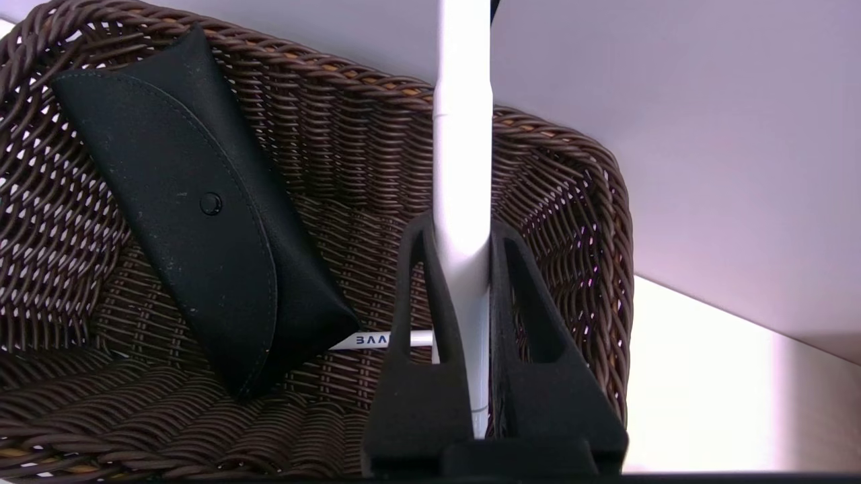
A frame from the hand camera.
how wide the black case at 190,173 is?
Just about 6.9 cm.
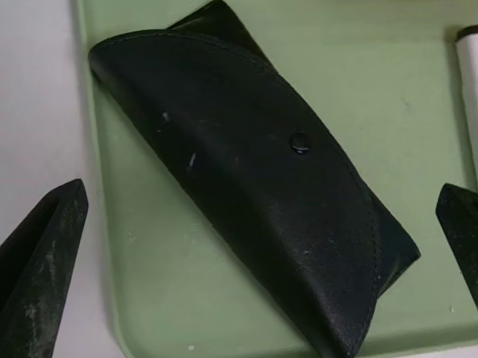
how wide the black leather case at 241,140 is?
Just about 6.6 cm.
